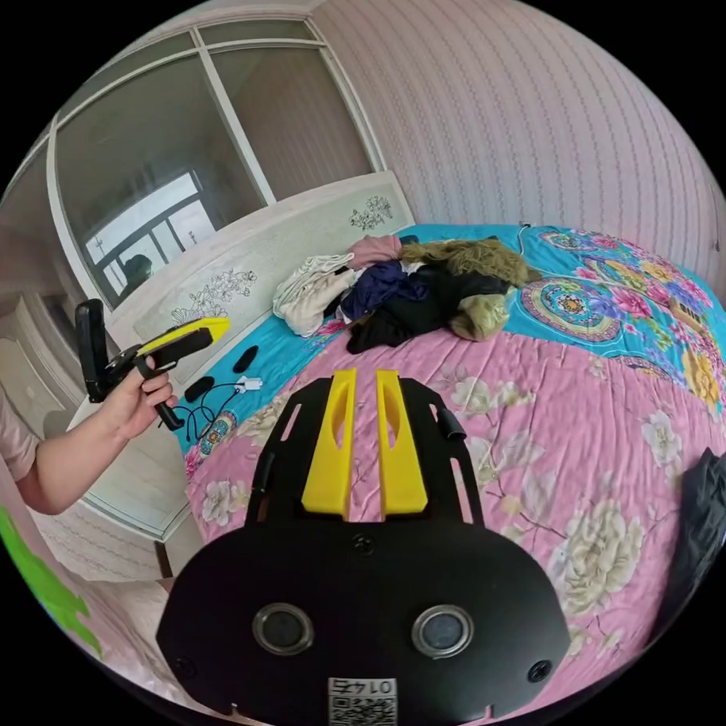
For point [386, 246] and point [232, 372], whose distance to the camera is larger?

Point [386, 246].

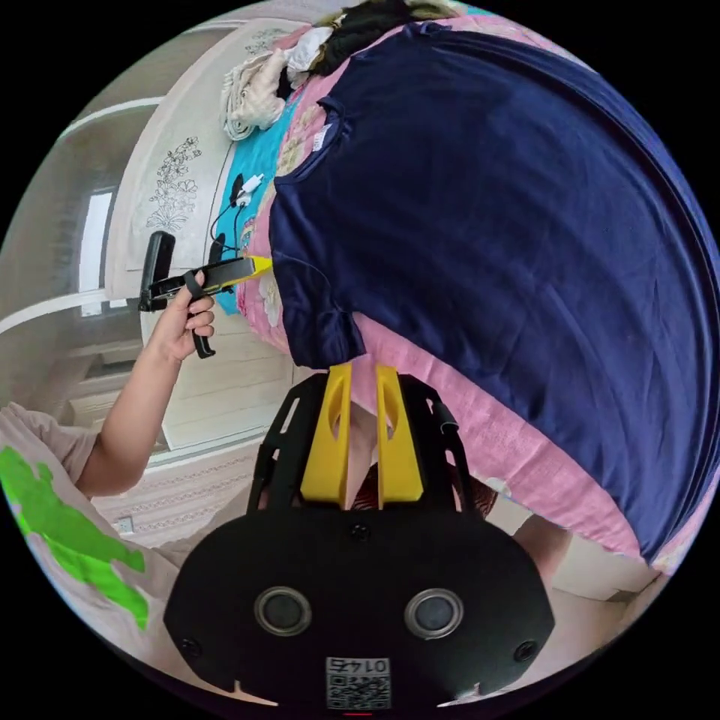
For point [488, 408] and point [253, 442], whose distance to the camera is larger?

Point [253, 442].

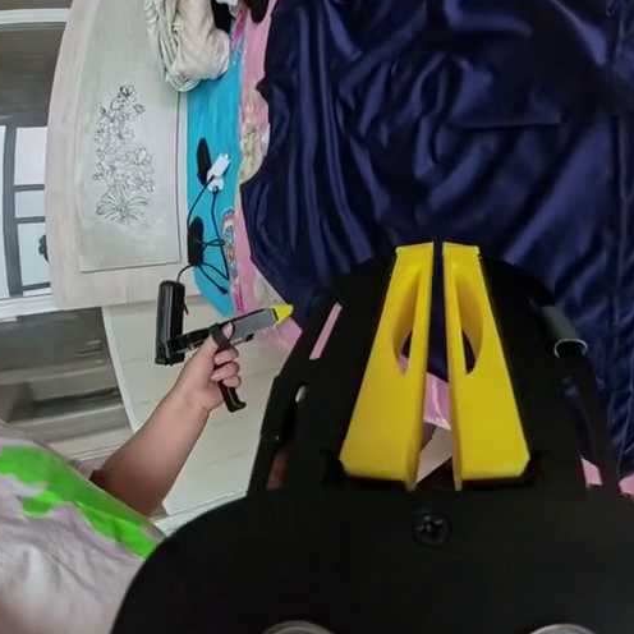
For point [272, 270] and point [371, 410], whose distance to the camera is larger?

Point [272, 270].

